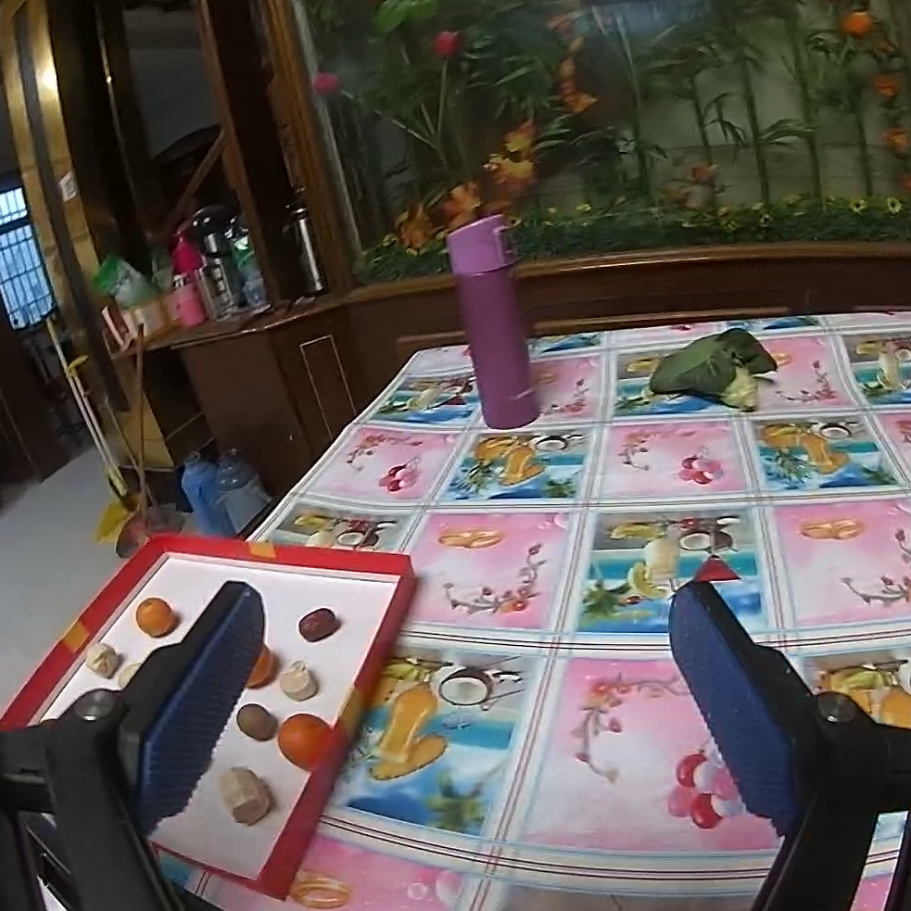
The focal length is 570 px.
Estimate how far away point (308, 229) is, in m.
1.670
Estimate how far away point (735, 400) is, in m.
0.550
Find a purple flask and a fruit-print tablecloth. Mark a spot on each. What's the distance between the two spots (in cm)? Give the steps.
Purple flask: pixel (493, 322), depth ≈ 57.8 cm
Fruit-print tablecloth: pixel (793, 568), depth ≈ 34.6 cm
Difference in the image plane ≈ 29.1 cm
Depth difference = 57.8 - 34.6 = 23.2 cm
Distance = √(difference in the image plane² + depth difference²) = √(29.1² + 23.2²) = 37.2 cm
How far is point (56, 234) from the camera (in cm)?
181.0
